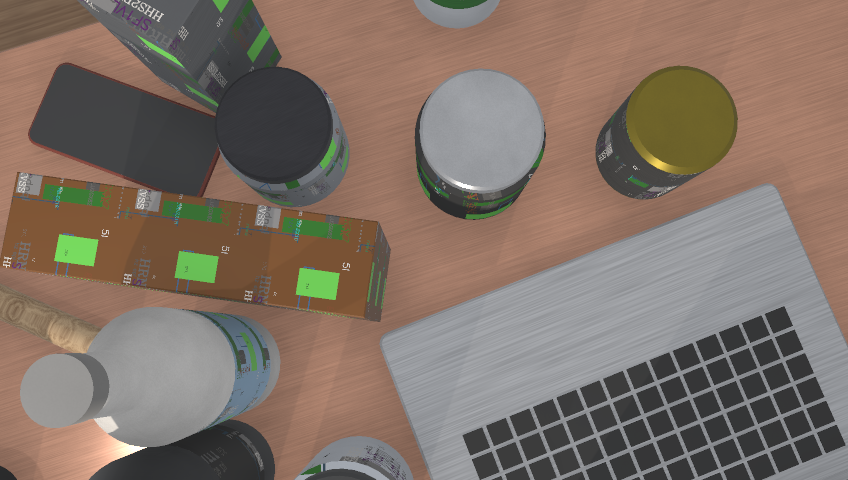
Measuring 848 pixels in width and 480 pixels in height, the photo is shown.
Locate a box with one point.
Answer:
[197, 246]

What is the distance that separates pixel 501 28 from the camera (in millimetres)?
665

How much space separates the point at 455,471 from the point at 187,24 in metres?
0.36

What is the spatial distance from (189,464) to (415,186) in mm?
284

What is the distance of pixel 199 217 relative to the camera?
0.48 m

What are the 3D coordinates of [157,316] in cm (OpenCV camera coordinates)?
(-14.3, 4.1, 44.3)

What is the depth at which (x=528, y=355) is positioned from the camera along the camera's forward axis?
62.4cm

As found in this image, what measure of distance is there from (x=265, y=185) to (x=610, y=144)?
248 millimetres

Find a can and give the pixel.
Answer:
(666, 132)

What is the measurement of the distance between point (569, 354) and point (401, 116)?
0.23 meters

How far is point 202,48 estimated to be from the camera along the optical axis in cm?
52.0

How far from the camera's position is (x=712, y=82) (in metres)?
0.55

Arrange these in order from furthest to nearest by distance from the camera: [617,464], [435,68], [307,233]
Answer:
[435,68]
[617,464]
[307,233]

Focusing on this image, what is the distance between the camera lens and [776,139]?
654 mm

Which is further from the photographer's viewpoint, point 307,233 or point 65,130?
point 65,130

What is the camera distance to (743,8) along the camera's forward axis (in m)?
0.67

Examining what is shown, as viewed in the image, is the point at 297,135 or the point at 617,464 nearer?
the point at 297,135

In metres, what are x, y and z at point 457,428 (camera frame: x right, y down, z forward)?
(0.025, 0.141, 0.618)

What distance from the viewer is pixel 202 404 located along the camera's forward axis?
1.446 ft
